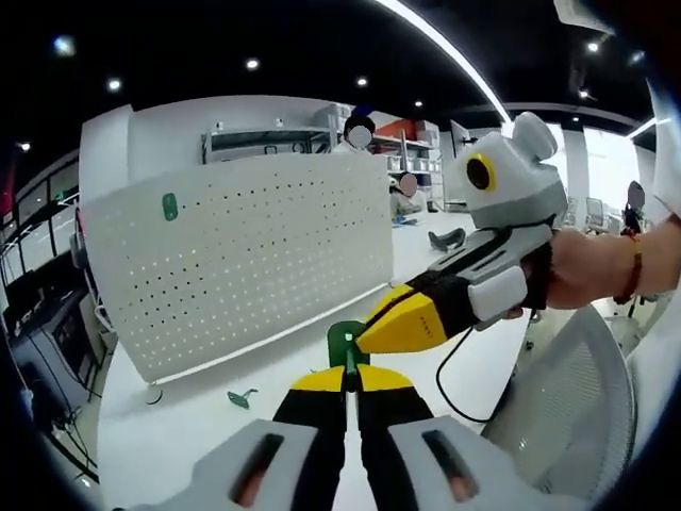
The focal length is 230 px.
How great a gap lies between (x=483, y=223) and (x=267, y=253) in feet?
1.219

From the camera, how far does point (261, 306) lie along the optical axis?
426mm

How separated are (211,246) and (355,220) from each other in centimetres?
33.6

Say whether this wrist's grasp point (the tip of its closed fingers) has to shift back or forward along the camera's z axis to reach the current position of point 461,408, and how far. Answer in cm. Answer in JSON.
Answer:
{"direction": "forward", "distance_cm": 11.5}

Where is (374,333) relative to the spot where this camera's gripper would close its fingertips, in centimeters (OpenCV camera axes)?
(1.7, -1.4, -1.5)

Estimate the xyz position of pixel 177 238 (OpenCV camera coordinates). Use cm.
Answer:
(-28.4, -3.7, 29.9)

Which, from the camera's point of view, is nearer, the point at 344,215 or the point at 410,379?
the point at 410,379

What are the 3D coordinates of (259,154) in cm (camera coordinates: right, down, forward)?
(-113.2, -137.4, 254.0)

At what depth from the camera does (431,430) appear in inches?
1.88

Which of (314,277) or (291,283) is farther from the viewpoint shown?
(314,277)

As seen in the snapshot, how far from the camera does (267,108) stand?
7.960ft

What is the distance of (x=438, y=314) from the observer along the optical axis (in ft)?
0.325

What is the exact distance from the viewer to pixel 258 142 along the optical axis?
2.367 metres

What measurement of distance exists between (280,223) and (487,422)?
19.22 inches

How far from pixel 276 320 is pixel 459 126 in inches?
86.66

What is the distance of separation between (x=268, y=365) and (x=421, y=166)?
4289 mm

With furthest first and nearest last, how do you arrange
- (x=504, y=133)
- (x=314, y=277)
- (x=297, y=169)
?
(x=504, y=133) > (x=314, y=277) > (x=297, y=169)

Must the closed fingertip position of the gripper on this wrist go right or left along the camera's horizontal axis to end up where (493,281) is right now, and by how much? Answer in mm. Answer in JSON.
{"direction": "right", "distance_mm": 73}

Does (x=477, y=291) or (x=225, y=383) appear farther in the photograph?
(x=225, y=383)

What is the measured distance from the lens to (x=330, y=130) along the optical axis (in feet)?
7.955

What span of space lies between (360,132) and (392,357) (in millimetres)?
1485

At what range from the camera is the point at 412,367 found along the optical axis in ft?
1.118

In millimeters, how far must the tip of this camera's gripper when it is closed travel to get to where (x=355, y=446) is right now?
206

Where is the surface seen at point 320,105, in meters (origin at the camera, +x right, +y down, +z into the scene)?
(-0.399, -2.429, 2.917)

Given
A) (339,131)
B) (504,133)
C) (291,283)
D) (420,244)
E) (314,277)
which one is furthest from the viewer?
(504,133)

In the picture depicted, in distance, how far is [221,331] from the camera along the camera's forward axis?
378mm

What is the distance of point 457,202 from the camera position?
1.914 m
